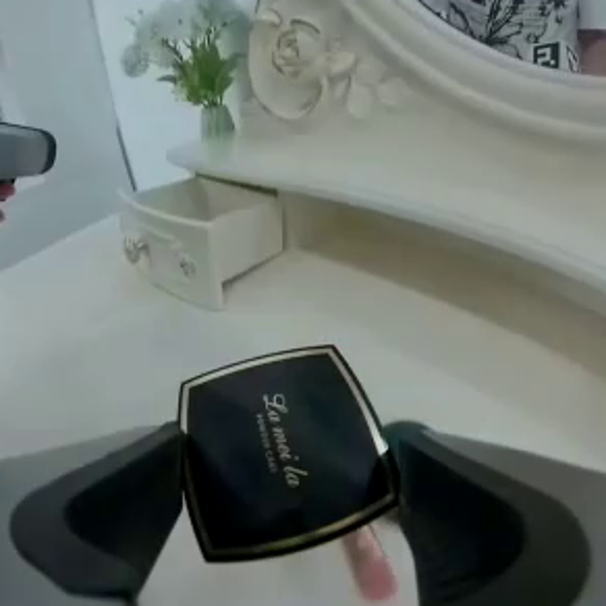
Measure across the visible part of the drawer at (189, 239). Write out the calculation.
True size ≈ 15.0 cm
Opposite edges: (120, 224), (270, 258)
Size in the image = sqrt((270 - 120)^2 + (258 - 224)^2) = 154 px
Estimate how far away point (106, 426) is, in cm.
17.9
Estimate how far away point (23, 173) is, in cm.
13.6
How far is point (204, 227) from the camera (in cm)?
22.5
